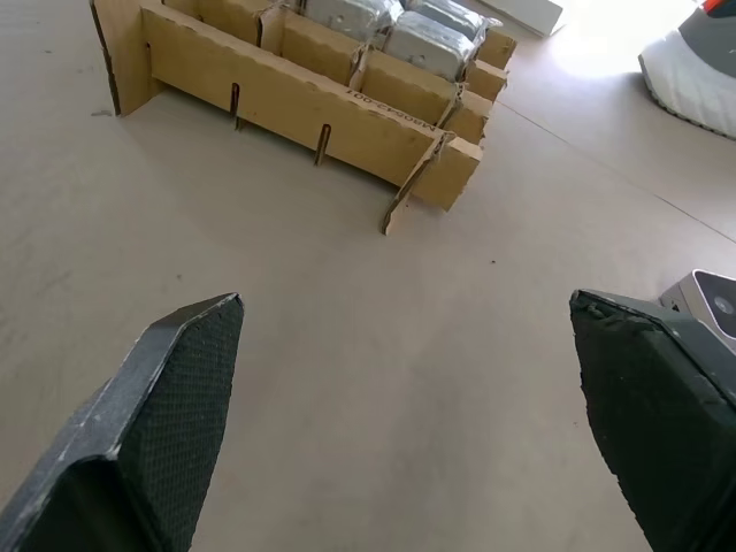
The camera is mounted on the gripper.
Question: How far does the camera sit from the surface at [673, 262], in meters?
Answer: 0.272 meters

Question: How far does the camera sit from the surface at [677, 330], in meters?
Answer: 0.070 meters

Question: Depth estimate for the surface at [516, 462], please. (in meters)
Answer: 0.159 meters

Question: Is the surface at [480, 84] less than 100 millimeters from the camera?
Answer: no

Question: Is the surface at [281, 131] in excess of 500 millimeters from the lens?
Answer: no

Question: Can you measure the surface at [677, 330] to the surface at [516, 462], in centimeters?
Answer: 10.5 centimeters

